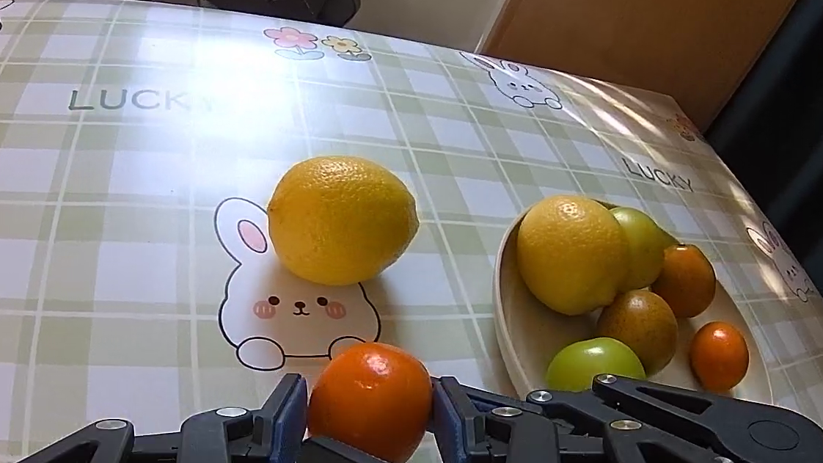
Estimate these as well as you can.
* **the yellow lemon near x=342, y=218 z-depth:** 8.2 inches
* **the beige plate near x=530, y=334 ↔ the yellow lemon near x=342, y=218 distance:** 4.3 inches
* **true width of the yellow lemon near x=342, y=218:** 2.4 inches
